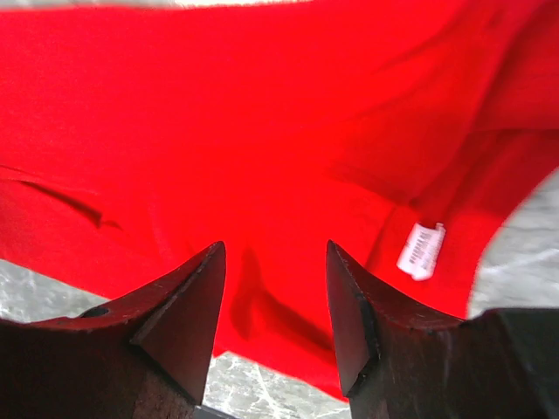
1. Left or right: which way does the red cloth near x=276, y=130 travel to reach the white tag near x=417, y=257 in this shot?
right
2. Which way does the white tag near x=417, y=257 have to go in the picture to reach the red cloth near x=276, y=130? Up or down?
up
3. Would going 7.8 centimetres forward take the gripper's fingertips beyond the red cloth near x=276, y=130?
yes
